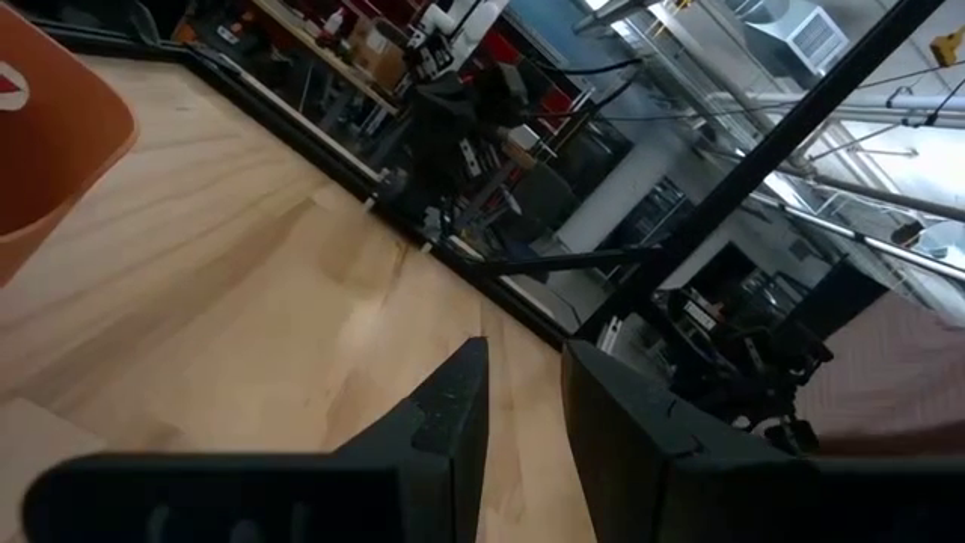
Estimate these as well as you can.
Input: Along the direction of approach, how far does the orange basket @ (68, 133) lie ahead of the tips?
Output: 138 mm forward.
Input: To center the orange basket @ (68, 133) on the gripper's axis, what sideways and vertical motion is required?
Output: It's 206 mm left and 41 mm up in the gripper's frame.
